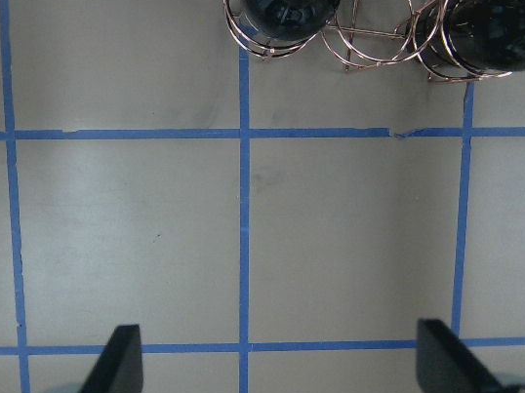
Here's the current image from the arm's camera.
Would the gripper still be short of the bottle @ [300, 9] after advancing 70 millimetres in the direction it points? (Y/N) Y
Please report the left/right offset of the bottle @ [300, 9] from the gripper. [mm] Roughly is fine. Spell it out. twenty-five millimetres right
Up or down relative to the camera picture to get the arm pointing at the bottle @ [300, 9]? up
